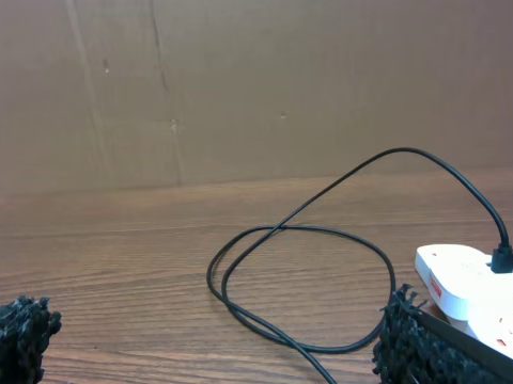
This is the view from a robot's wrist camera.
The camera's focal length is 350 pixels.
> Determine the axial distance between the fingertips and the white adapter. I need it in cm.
Around 13.4 centimeters forward.
